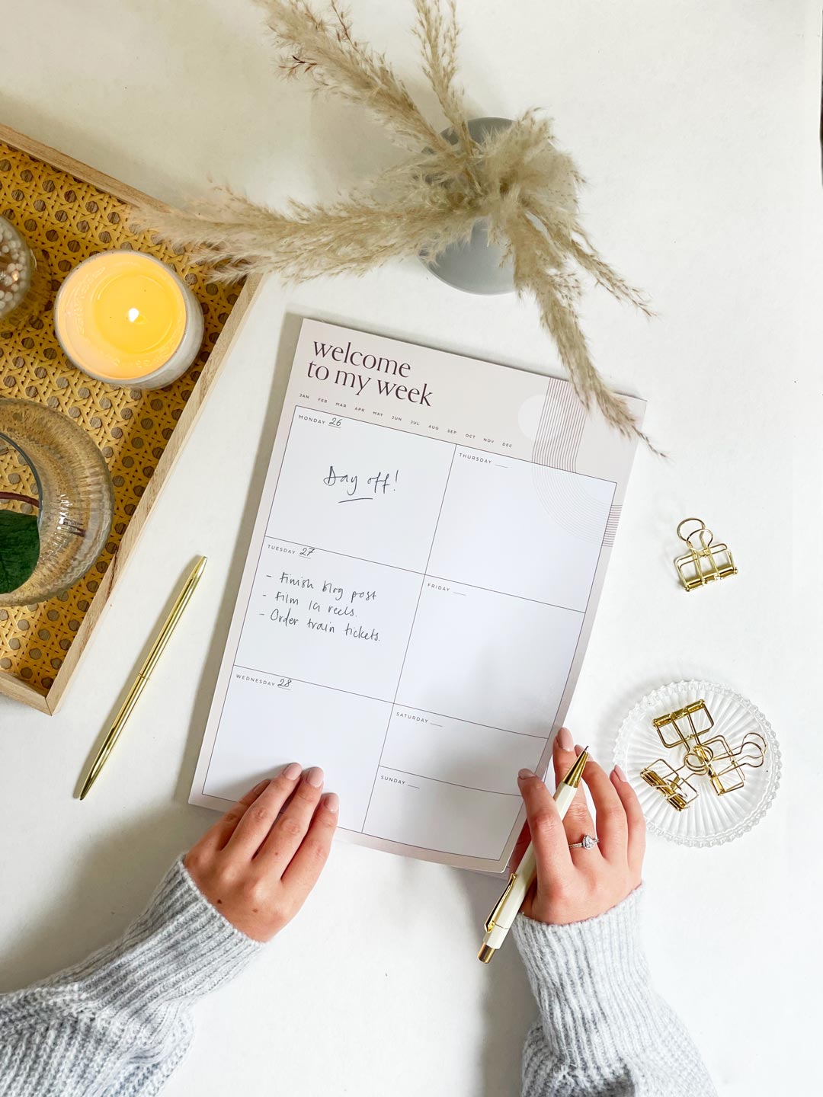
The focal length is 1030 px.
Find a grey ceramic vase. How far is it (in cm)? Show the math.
Position in the image: (476, 251)
Opposite edges: (472, 292), (481, 119)
Size in pixels = √((481 - 472)² + (292 - 119)²) = 173 px
Physical size ≈ 8.7 cm
Distance from the camera = focal length × physical size / size in pixels = 1030 × 8.7 / 173 = 51.8 cm
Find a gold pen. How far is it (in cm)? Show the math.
Position in the image: (144, 675)
Opposite edges: (80, 797), (203, 556)
Size in pixels = √((203 - 80)² + (797 - 556)²) = 271 px
Physical size ≈ 15.2 cm
Distance from the camera = focal length × physical size / size in pixels = 1030 × 15.2 / 271 = 57.8 cm
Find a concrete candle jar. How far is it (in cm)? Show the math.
Position in the image: (129, 321)
Opposite edges: (60, 286), (196, 354)
Size in pixels = √((196 - 60)² + (354 - 286)²) = 152 px
Physical size ≈ 7.8 cm
Distance from the camera = focal length × physical size / size in pixels = 1030 × 7.8 / 152 = 52.9 cm
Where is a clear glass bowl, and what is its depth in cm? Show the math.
Position in the image: (707, 802)
Opposite edges: (654, 692), (742, 833)
Size in pixels = √((742 - 654)² + (833 - 692)²) = 166 px
Physical size ≈ 9.4 cm
Distance from the camera = focal length × physical size / size in pixels = 1030 × 9.4 / 166 = 58.3 cm
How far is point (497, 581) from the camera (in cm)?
57.8
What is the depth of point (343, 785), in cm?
59.0
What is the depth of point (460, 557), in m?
0.58
